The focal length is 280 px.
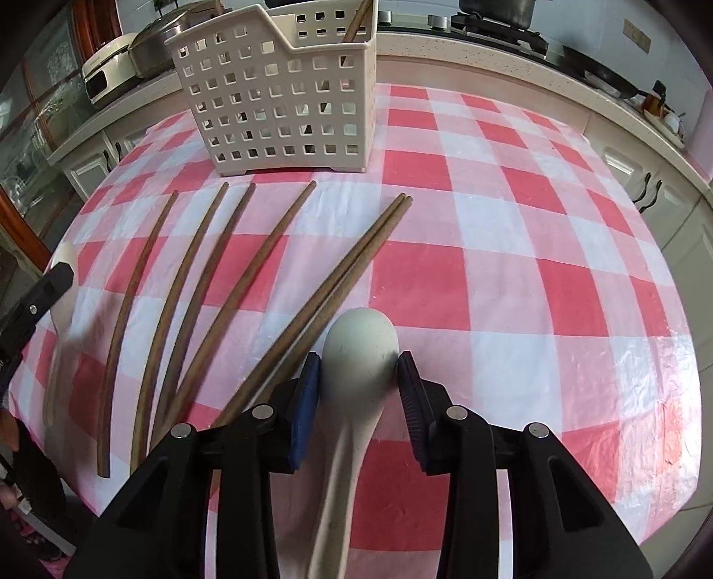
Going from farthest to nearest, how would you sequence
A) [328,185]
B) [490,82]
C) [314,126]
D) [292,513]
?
[490,82], [328,185], [314,126], [292,513]

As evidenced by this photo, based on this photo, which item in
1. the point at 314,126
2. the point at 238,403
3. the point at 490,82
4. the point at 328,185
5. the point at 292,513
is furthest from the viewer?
the point at 490,82

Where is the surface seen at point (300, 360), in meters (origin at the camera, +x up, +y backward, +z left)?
(-0.032, -0.131, 0.029)

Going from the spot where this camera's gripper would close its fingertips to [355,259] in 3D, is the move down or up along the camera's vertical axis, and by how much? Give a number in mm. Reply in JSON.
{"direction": "up", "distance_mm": 57}

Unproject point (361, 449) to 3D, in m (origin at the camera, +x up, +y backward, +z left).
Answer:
(-0.068, -0.108, -0.001)

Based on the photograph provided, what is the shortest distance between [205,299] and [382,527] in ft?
0.520

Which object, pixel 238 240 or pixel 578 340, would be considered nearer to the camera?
pixel 578 340

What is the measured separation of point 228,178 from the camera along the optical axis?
0.218 metres

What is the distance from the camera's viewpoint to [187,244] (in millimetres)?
178

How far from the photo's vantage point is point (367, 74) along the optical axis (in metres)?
0.140

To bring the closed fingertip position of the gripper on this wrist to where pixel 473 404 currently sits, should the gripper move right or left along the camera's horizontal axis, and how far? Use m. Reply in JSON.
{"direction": "right", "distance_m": 0.055}

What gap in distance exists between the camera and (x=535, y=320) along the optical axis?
0.454 ft

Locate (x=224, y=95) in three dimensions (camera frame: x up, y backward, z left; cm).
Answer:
(14.9, -14.6, 10.0)

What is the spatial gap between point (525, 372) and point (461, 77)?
0.442m

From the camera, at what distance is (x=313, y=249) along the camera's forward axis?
0.551ft

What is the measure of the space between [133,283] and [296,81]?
7.53 inches

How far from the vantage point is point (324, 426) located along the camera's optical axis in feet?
0.365

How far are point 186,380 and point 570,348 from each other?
0.221m

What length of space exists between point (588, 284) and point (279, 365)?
0.212 meters

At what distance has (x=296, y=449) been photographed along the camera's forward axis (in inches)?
2.61

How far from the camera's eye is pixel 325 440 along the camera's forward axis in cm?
11.0

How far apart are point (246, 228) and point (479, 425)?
18.2 centimetres

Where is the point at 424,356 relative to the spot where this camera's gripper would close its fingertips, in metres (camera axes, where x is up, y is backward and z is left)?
(0.006, -0.003, -0.032)

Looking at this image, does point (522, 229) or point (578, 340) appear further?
point (522, 229)

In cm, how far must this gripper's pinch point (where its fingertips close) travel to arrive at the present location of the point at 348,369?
1.9

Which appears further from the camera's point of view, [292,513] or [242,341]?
[242,341]

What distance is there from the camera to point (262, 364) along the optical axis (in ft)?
0.425
